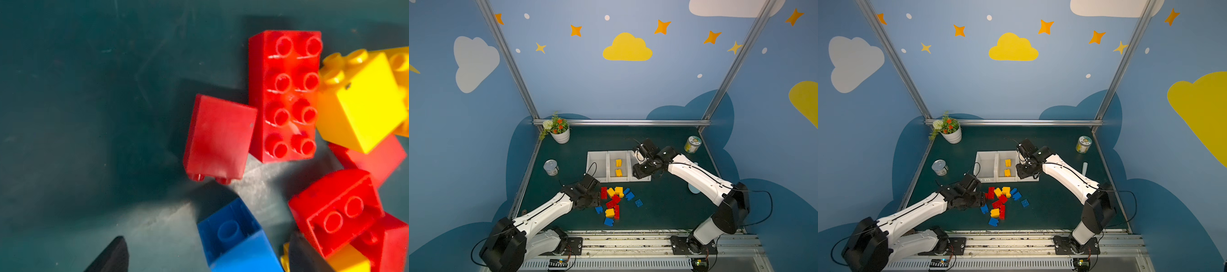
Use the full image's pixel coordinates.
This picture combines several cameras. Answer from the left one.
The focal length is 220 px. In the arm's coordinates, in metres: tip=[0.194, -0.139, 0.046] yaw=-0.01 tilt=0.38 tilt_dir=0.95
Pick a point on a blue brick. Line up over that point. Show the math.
Blue brick: at (240, 247)
Spot straight below the gripper: (189, 194)
Error right in the picture: about 0.020 m
Error up in the picture: about -0.014 m
Picture right, in the arm's axes = (cos(yaw), sin(yaw)) = (cos(-0.01), sin(-0.01)) = (1.000, -0.010)
Picture up, in the arm's axes = (-sin(yaw), cos(yaw)) = (0.010, 1.000)
Move = error right * picture right + error up * picture up = 0.020 * (1.000, -0.010) + (-0.014) * (0.010, 1.000) = (0.020, -0.014) m
New position = tip + move = (0.194, -0.139) + (0.020, -0.014) = (0.214, -0.153) m
Length of the move = sqrt(0.020^2 + (-0.014)^2) = 0.024 m
Lined up before moving (within 0.02 m)? 0.024 >= 0.02, so no
